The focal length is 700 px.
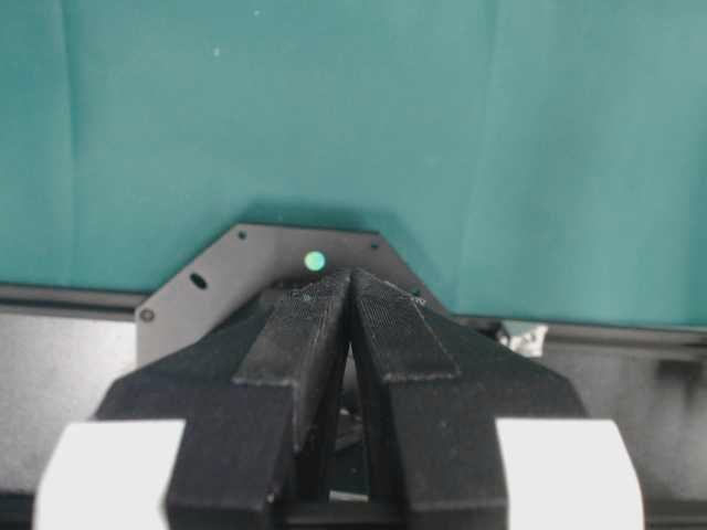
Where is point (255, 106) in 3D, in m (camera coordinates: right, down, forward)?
(-0.051, -0.092, 0.420)

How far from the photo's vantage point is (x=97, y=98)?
1.367ft

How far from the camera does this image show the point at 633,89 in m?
0.421

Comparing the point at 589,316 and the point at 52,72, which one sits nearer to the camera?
the point at 52,72

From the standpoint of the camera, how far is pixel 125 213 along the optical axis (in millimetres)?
441

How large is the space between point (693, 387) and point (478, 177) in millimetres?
220

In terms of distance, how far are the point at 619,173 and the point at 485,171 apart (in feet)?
0.276

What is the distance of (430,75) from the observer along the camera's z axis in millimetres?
416

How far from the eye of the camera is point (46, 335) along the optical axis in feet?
1.543

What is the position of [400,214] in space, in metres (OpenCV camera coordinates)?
(0.037, -0.029, 0.445)

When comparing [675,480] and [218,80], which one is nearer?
[218,80]

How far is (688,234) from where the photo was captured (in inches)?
17.83

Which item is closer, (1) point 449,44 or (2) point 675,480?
(1) point 449,44

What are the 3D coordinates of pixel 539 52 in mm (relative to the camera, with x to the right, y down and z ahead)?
(117, -122, 413)

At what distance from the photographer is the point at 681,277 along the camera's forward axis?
46.3cm

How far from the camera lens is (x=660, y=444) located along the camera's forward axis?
19.91 inches

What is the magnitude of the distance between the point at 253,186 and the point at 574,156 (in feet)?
0.655

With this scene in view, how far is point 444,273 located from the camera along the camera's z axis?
0.458 metres

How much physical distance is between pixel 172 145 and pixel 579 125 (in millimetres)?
248

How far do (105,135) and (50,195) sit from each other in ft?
0.176

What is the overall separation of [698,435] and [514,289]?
184 millimetres
